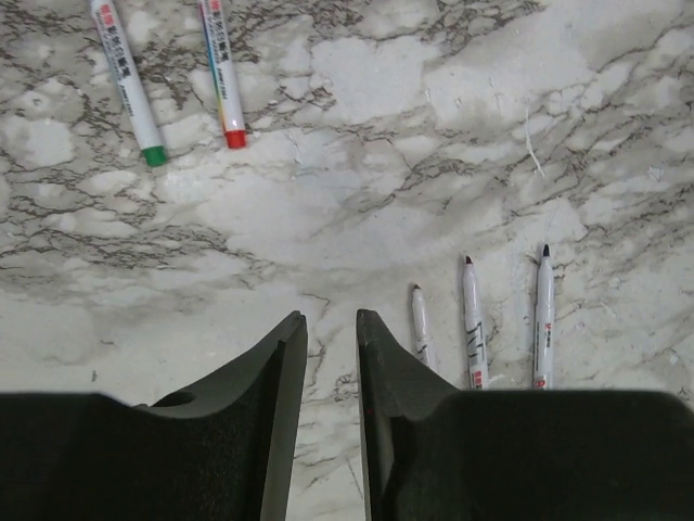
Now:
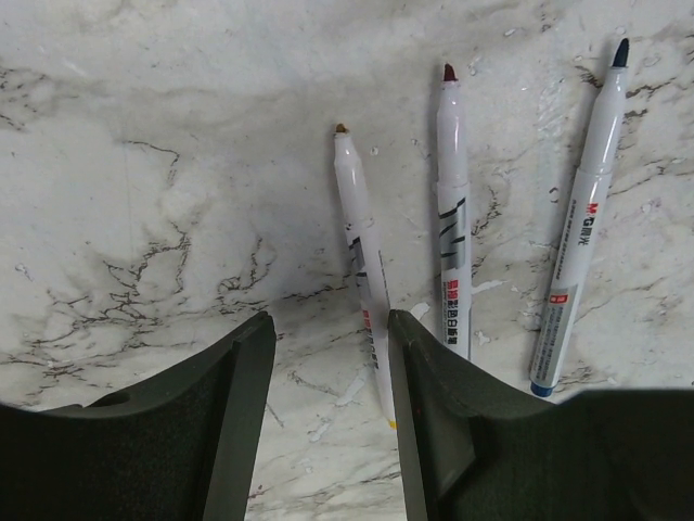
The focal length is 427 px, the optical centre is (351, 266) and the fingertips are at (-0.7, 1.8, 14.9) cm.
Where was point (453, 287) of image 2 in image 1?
[478, 375]
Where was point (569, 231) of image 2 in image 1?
[538, 340]
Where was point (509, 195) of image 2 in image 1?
[502, 321]
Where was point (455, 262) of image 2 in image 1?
[478, 360]
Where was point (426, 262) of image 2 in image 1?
[460, 362]
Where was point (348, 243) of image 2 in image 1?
[418, 349]
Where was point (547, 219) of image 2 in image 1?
[524, 334]
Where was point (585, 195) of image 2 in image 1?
[543, 319]
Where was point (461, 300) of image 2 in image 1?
[483, 384]
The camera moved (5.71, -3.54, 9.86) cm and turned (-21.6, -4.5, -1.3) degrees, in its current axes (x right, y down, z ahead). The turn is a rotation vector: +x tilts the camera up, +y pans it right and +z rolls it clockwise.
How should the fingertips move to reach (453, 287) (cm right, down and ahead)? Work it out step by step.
In image 1: (478, 375)
Lens distortion: small
With the camera's turn undone = (478, 375) rotated by (21.6, 4.5, 1.3) degrees = (511, 215)
Shift in y = 215 − 287 = -72 px
Pixels from centre = 215 − 266 = -51 px
Depth = (focal length × move down − pixels from centre × move ahead) / shift = (427 × (-3.54) − (-51) × 9.86) / (-72) = (-1511.58 − (-502.86)) / (-72) = -1008.72 / (-72) = 14.0 cm
Right of the camera = (x − centre x) × depth / focal length = (453 − 351) × 14.0 / 427 = 3.3 cm
Down from the camera = (y − centre y) × depth / focal length = (287 − 266) × 14.0 / 427 = 0.7 cm
From the fingertips = (right, down, depth) − fingertips = (3.3, 0.7, 14.0) − (-0.7, 1.8, 14.9) = (4.0, -1.1, -0.9) cm
Is that point where the fingertips would close? maybe
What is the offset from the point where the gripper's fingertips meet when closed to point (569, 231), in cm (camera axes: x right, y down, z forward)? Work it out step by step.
In image 1: (538, 340)
Lens distortion: small
With the camera's turn undone = (538, 340) rotated by (21.6, 4.5, 1.3) degrees = (581, 182)
Shift in y = 182 − 231 = -49 px
Pixels from centre = 182 − 266 = -84 px
Depth = (focal length × move down − pixels from centre × move ahead) / shift = (427 × (-3.54) − (-84) × 9.86) / (-49) = (-1511.58 − (-828.24)) / (-49) = -683.34 / (-49) = 13.9 cm
Right of the camera = (x − centre x) × depth / focal length = (569 − 351) × 13.9 / 427 = 7.1 cm
Down from the camera = (y − centre y) × depth / focal length = (231 − 266) × 13.9 / 427 = -1.1 cm
From the fingertips = (right, down, depth) − fingertips = (7.1, -1.1, 13.9) − (-0.7, 1.8, 14.9) = (7.8, -2.9, -1.0) cm
Is that point where the fingertips would close? no
